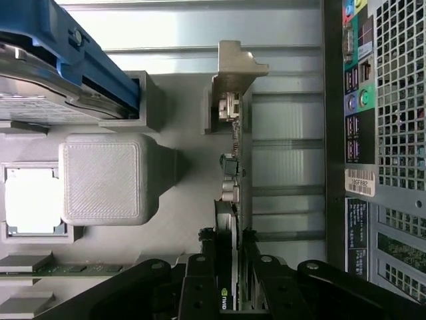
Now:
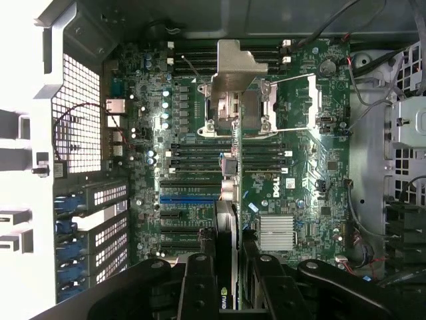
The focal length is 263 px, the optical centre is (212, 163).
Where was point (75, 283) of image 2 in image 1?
out of view
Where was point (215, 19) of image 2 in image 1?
out of view
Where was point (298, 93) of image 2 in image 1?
out of view
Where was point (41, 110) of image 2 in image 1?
out of view
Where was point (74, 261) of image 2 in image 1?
out of view
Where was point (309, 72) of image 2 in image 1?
out of view
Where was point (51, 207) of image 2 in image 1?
out of view
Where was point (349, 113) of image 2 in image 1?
out of view
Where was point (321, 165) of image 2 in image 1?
out of view
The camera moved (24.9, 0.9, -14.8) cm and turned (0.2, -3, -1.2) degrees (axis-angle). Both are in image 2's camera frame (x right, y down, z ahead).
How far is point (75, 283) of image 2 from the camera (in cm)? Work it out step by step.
In image 1: out of view, so can't triangulate
Depth by eye: about 24.0 cm
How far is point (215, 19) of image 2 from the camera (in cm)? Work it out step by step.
In image 1: out of view, so can't triangulate
Depth by eye: about 29.7 cm
